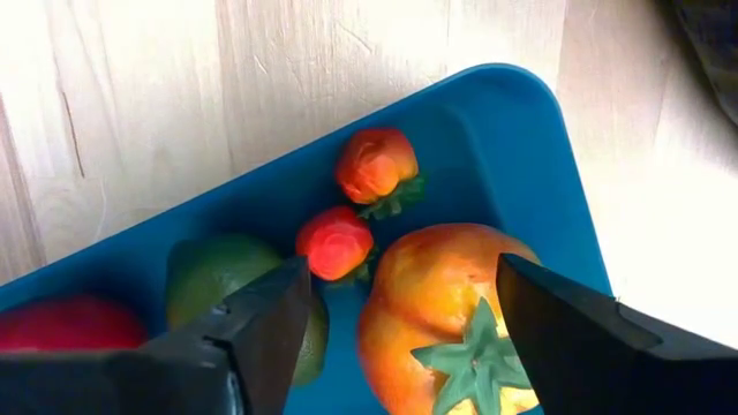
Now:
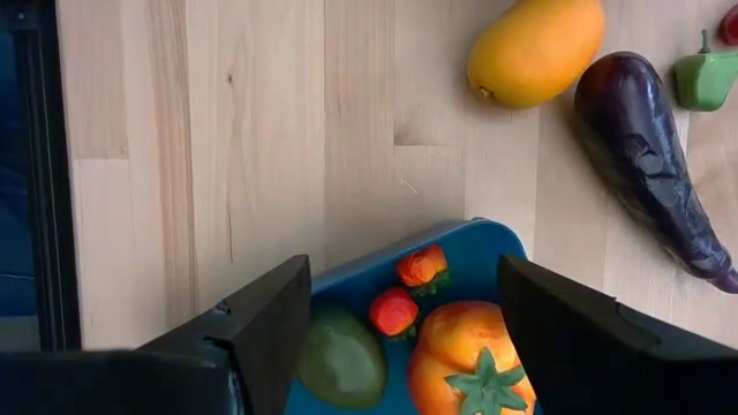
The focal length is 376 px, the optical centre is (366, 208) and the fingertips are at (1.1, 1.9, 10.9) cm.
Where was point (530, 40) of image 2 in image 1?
out of view
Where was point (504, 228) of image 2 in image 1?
[525, 76]
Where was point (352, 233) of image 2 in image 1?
[268, 124]
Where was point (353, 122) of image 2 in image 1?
out of view
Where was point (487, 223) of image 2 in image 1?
[494, 70]
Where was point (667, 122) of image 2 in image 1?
out of view
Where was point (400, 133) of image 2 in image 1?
out of view
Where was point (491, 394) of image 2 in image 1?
[487, 369]
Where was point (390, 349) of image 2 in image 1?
[336, 299]
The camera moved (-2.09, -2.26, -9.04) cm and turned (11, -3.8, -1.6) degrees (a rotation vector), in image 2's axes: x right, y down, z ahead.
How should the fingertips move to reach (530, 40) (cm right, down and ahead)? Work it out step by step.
In image 1: out of view, so can't triangulate
Estimated depth ≈ 18.9 cm
Right of the camera ≈ 8.3 cm
Down from the camera ≈ -8.6 cm
Offset = (right, down, depth) - fingertips = (8.3, -8.6, 18.9) - (1.1, 1.9, 10.9) = (7.2, -10.5, 8.0) cm
Would closing now pinch that exact spot? no
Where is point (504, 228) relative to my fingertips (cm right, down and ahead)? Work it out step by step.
In image 1: (525, 76)
Lens distortion: small
With the camera's turn undone = (525, 76) rotated by (-11, 3.8, 1.6) degrees = (550, 155)
Shift in y = 155 - 228 = -73 px
Pixels from centre = 155 - 208 = -53 px
Depth = (focal length · move down - pixels from centre · move ahead) / shift = (376 · (-2.26) - (-53) · (-9.04)) / (-73) = (-849.76 - 479.12) / (-73) = -1328.88 / (-73) = 18.2 cm
Right of the camera = (x - centre x) · depth / focal length = (504 - 366) · 18.2 / 376 = 6.7 cm
Down from the camera = (y - centre y) · depth / focal length = (228 - 208) · 18.2 / 376 = 1.0 cm
Offset = (right, down, depth) - fingertips = (6.7, 1.0, 18.2) - (1.1, 1.9, 10.9) = (5.6, -0.9, 7.3) cm
Would closing now pinch that exact spot? no
